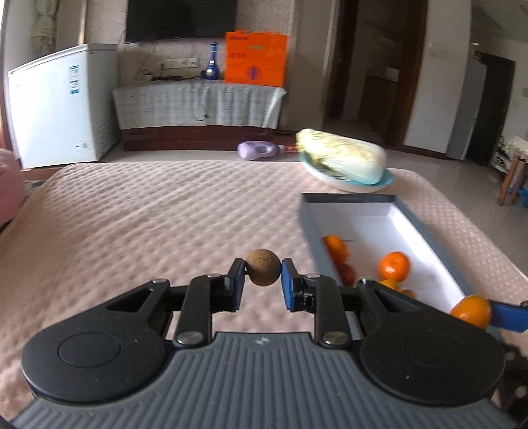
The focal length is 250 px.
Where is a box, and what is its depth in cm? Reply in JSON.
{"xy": [369, 224], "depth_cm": 36.7}
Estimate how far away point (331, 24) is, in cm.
161.9
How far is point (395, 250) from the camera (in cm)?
31.9
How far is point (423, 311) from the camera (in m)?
0.06
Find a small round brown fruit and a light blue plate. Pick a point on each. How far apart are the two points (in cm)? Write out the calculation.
Small round brown fruit: at (263, 266), depth ~ 14.1 cm
Light blue plate: at (388, 180), depth ~ 46.3 cm
Offset across the image ~ 27.4 cm
Depth offset = 46.3 - 14.1 = 32.2 cm
Straight-line distance = sqrt(offset across the image**2 + depth offset**2) = sqrt(27.4**2 + 32.2**2) = 42.3 cm
